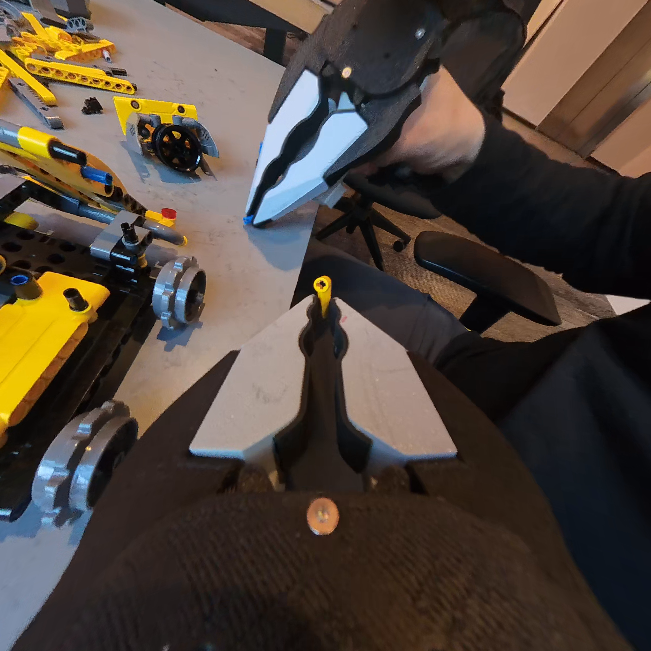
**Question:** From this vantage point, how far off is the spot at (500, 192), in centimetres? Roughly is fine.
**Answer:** It's roughly 26 cm from the lens.

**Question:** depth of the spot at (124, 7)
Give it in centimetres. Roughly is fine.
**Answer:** It's roughly 35 cm from the lens.

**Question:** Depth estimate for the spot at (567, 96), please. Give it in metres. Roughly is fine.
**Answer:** Depth: 4.13 m.

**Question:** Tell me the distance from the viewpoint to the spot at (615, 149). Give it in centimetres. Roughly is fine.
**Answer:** I'd estimate 416 cm.

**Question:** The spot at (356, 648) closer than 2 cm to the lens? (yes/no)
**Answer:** No

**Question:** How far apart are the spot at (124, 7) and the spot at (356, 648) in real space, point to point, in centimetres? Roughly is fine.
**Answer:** roughly 61 cm

